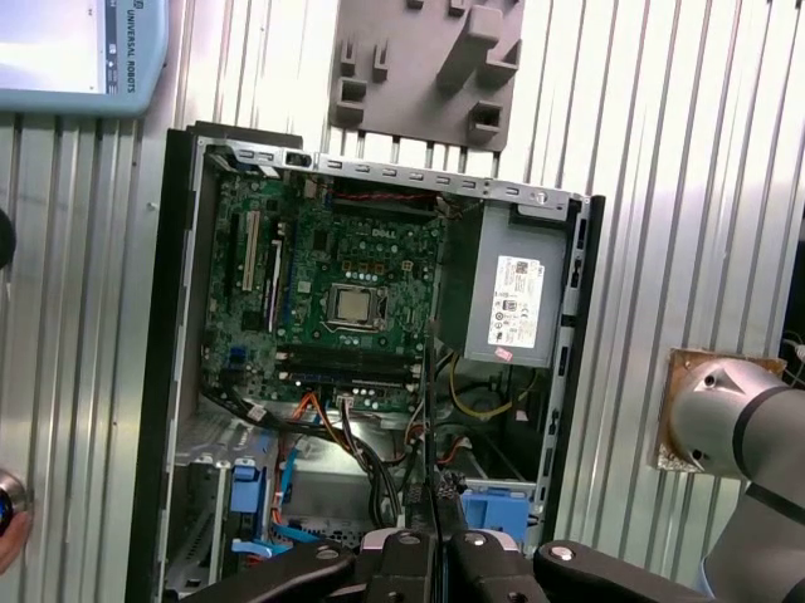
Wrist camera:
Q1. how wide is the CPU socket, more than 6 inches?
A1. Nope

